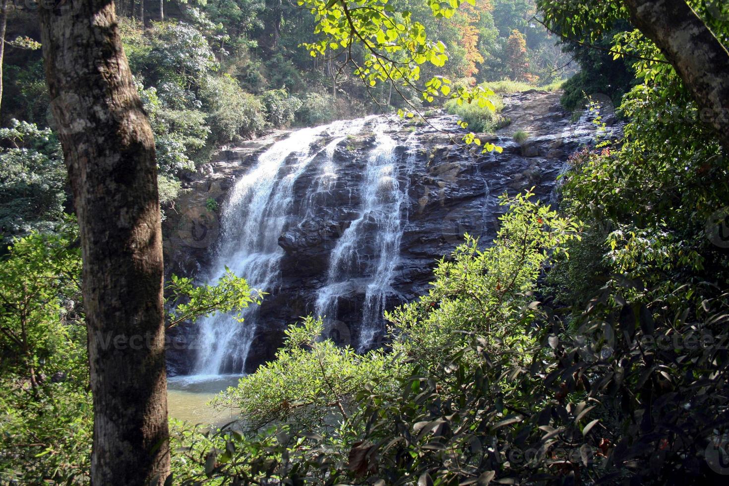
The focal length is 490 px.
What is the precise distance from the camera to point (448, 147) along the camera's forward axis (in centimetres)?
1684

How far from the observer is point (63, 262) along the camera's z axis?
154 inches

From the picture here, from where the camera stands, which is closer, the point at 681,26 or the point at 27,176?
the point at 681,26

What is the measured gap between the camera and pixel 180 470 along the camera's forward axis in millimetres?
2676

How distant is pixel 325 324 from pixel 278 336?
4.77ft

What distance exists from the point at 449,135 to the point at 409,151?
45.1ft

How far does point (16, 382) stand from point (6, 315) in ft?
1.79

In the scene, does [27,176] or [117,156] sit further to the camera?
[27,176]

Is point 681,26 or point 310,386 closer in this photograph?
point 681,26

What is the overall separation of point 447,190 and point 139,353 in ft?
44.0

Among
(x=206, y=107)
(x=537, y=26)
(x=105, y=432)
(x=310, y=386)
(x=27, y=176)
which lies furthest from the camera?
(x=537, y=26)

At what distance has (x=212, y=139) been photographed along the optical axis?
21141 mm

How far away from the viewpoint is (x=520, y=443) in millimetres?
1348

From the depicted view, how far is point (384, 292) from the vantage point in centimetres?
1292

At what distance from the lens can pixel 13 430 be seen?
2764 mm

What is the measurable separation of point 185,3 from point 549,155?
22.2 meters

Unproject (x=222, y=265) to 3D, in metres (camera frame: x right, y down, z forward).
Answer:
(-4.65, 0.72, 16.09)

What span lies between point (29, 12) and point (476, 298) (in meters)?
24.2

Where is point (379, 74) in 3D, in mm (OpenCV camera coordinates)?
(123, -1369, 3975)

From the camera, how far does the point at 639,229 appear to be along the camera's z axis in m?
4.83

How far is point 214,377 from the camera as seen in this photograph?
1289 centimetres

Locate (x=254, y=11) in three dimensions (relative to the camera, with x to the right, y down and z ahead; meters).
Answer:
(-6.70, -14.15, 29.92)

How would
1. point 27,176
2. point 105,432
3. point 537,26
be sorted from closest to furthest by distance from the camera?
point 105,432 → point 27,176 → point 537,26
